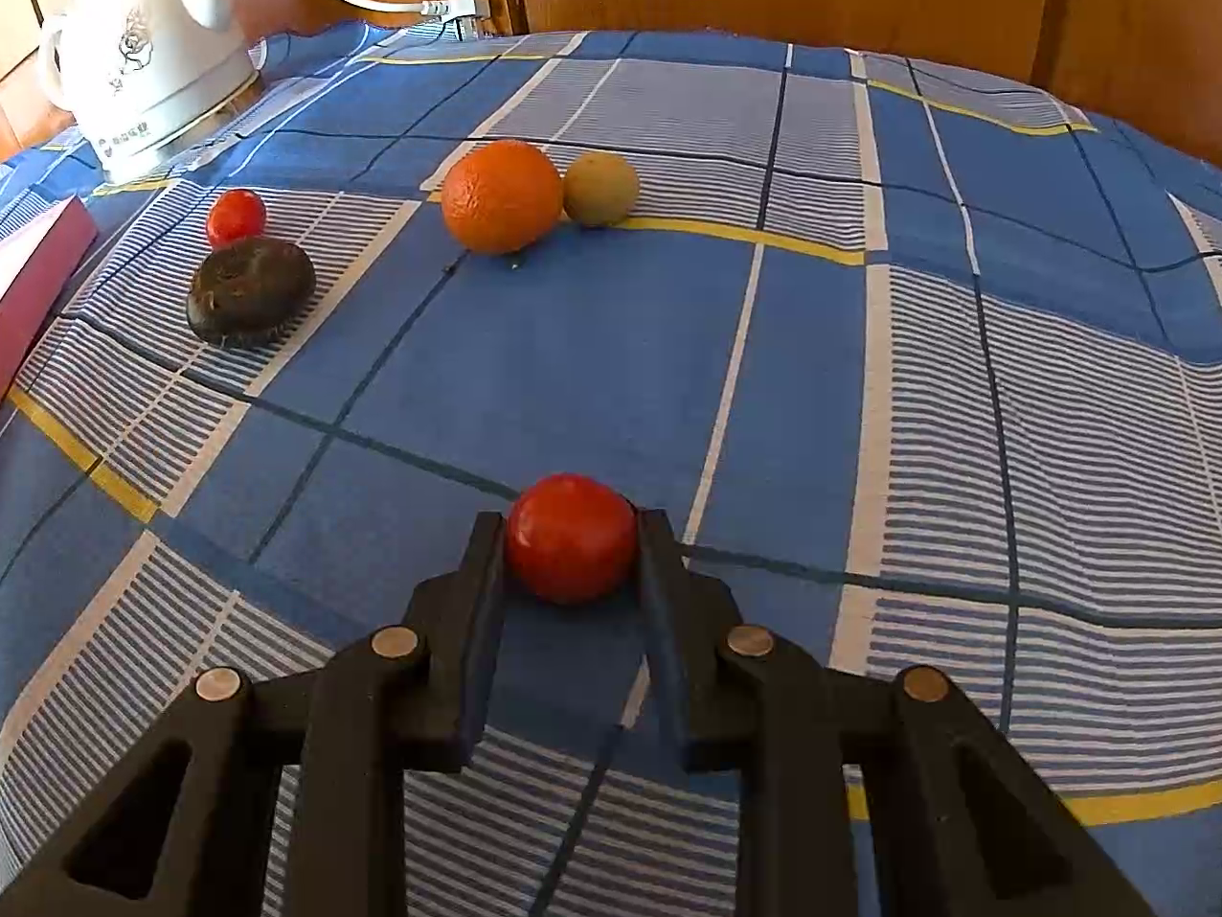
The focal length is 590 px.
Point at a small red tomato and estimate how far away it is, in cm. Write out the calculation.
Location: (569, 527)
Opposite edges: (506, 538), (636, 538)
Size in pixels = 636 - 506 = 130 px
Physical size: about 2.5 cm
Depth = focal length * physical size / size in pixels = 590 * 2.5 / 130 = 11.3 cm
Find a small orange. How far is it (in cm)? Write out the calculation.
Location: (499, 198)
Opposite edges: (451, 231), (551, 164)
Size in pixels = sqrt((551 - 451)^2 + (231 - 164)^2) = 120 px
Physical size: about 3.8 cm
Depth = focal length * physical size / size in pixels = 590 * 3.8 / 120 = 18.7 cm
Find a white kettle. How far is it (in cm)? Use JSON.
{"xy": [148, 43], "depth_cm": 27.1}
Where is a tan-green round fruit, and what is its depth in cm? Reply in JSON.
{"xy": [600, 186], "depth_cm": 18.8}
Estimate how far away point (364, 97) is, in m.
0.310
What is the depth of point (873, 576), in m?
0.108
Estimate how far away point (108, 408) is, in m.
0.163
